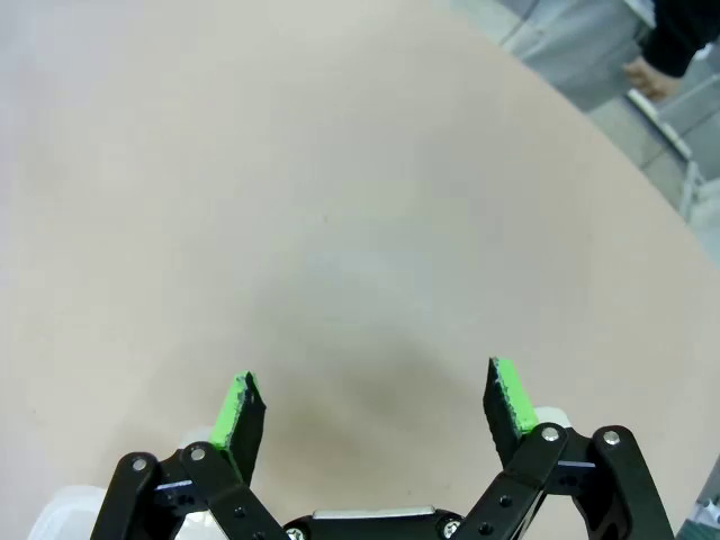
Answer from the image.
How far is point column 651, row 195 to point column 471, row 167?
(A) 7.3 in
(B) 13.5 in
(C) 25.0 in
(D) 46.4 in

A

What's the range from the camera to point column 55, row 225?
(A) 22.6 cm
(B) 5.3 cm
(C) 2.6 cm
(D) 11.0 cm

A

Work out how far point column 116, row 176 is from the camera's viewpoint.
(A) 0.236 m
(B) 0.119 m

A

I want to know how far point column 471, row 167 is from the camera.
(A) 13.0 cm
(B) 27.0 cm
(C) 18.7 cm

B

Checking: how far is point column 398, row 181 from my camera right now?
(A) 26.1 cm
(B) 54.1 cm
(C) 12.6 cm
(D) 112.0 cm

A

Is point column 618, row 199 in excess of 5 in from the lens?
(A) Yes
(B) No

A

